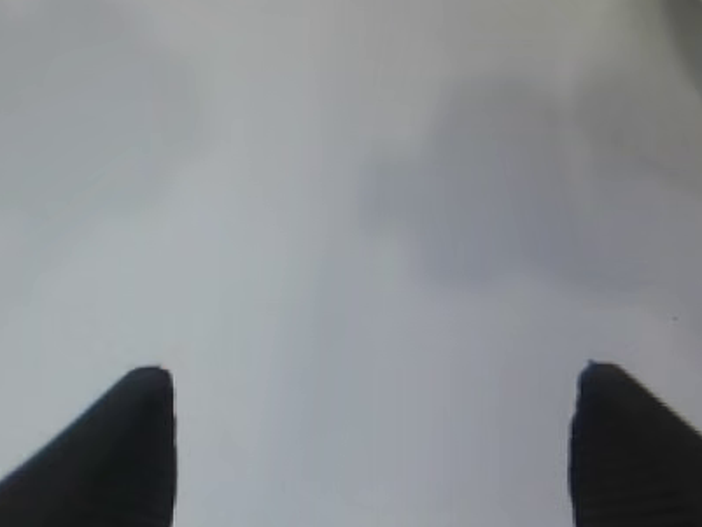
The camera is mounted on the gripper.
Q: Looking at this photo, what's the depth of the surface at (501, 221)?
A: 26.0 centimeters
Q: Tell me the distance from the camera to the surface at (326, 53).
A: 25.8 centimeters
Q: Judge whether the surface at (386, 212) lies more than 60 centimeters away from the camera.
A: No
Q: Find the difference in distance from the camera, the surface at (534, 433) versus the surface at (597, 389).
A: 14.8 centimeters
